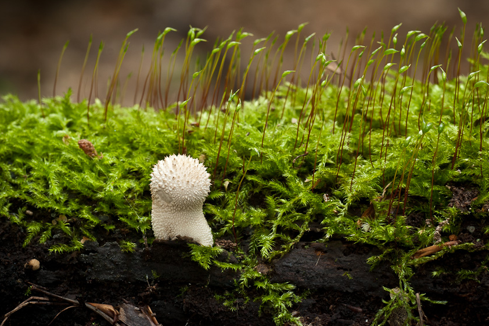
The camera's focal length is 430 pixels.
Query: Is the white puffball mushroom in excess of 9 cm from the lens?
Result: yes
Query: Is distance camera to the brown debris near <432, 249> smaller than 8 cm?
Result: no
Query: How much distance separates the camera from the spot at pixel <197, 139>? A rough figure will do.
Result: Close to 20 cm.
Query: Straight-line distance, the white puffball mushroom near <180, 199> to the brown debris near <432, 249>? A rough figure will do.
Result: About 9 cm, straight-line.
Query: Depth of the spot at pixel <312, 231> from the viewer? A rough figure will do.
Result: The spot at pixel <312, 231> sits about 17 cm away.
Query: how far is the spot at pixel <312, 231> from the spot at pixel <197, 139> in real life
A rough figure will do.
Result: My estimate is 7 cm.
